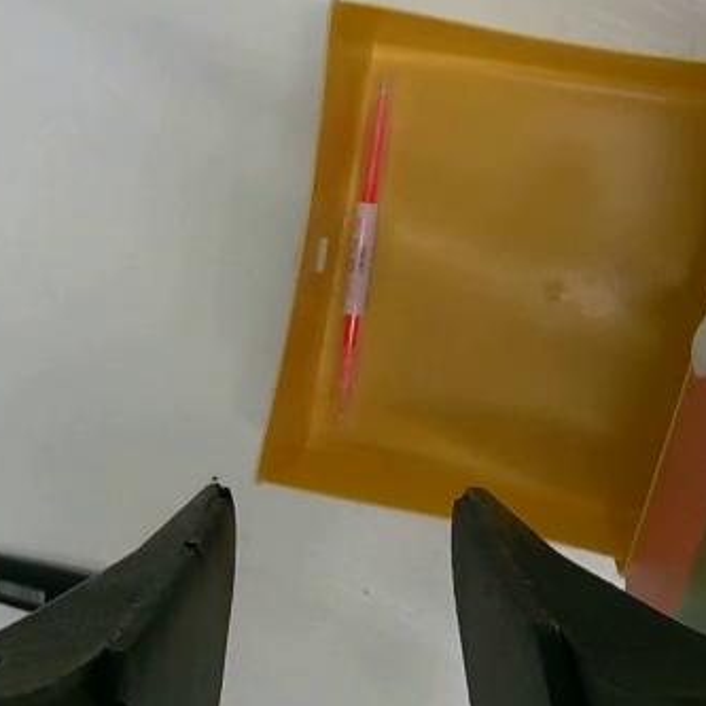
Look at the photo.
* **forward distance from the jaw tips along the tool axis to the red pen at x=365, y=221:** 21.0 centimetres.
* **the red pen at x=365, y=221 sideways distance from gripper:** Right: 0.8 centimetres.
